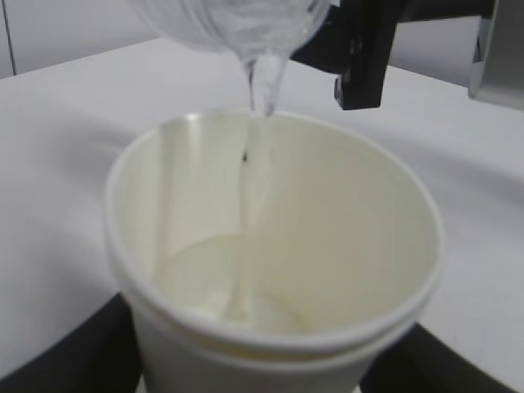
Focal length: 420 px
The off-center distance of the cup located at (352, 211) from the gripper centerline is 2.6 centimetres right.
